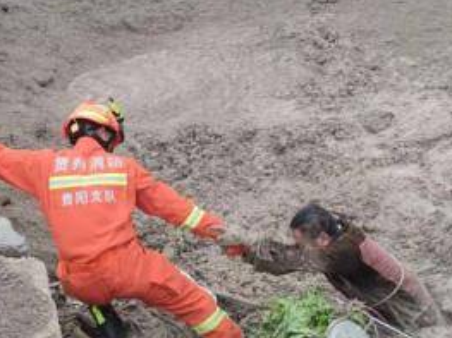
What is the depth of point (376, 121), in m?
5.96
